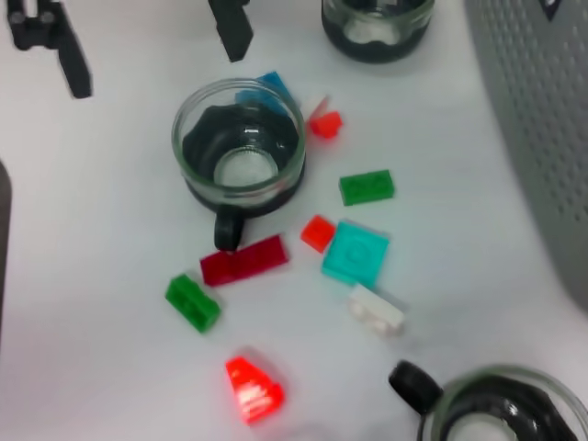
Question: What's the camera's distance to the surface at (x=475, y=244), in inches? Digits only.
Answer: 13.2

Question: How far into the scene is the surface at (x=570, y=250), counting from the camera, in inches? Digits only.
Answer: 12.0

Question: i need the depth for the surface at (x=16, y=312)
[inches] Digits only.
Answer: 12.4

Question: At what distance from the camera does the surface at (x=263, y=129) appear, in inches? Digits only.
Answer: 13.7

